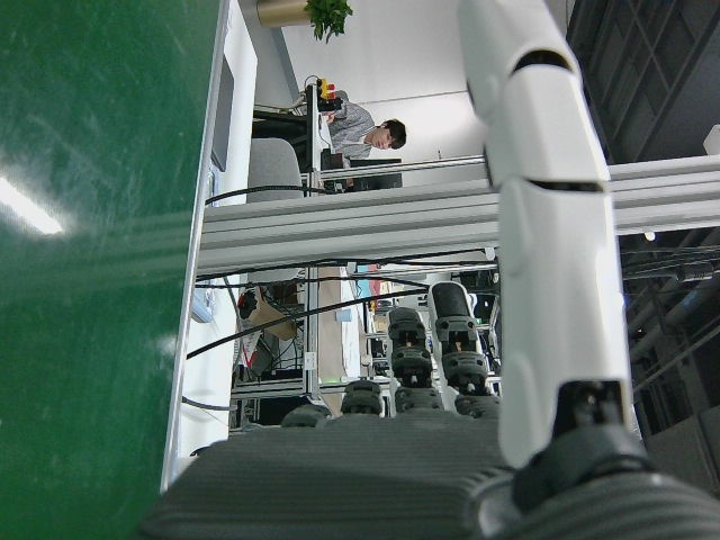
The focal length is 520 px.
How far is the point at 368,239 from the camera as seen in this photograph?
48.8cm

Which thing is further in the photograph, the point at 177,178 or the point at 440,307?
the point at 177,178

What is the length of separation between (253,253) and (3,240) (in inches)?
12.50

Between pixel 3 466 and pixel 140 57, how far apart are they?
219 millimetres

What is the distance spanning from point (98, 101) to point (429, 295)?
0.591 ft

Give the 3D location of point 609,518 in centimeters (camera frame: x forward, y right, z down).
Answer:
(6.3, 3.0, 3.0)

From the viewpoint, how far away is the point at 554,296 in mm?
72

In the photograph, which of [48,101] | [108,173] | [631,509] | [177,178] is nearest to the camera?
[631,509]

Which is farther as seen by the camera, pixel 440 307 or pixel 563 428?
pixel 440 307

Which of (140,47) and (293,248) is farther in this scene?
(293,248)

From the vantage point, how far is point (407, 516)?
0.249 ft

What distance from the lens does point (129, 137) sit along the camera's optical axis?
270mm

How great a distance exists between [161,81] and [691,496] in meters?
0.332

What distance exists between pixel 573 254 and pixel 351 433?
2.08 inches

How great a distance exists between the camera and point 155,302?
283 millimetres

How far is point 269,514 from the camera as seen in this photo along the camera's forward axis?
3.08 inches

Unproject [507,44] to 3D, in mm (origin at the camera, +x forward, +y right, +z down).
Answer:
(89, 25, -39)

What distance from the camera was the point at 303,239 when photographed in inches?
19.50

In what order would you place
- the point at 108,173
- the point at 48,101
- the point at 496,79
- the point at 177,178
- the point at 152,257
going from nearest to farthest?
the point at 496,79 < the point at 48,101 < the point at 108,173 < the point at 152,257 < the point at 177,178

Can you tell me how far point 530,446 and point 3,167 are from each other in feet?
0.634

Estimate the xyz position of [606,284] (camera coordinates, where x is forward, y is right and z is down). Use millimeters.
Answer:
(72, 34, 1)

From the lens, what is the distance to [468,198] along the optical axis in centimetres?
49.3

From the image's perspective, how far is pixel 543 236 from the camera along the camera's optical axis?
0.075m
